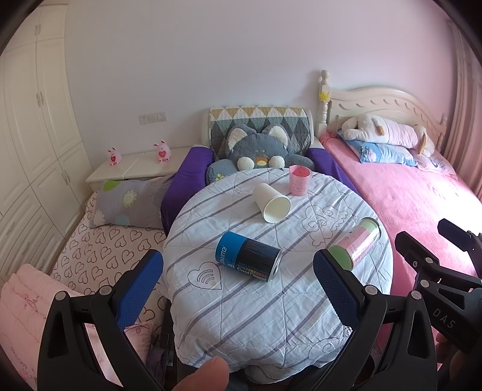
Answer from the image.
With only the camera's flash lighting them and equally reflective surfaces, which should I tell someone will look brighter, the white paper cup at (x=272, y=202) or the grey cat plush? the white paper cup
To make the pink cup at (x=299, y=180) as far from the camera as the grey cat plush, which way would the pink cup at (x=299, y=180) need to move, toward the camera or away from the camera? away from the camera
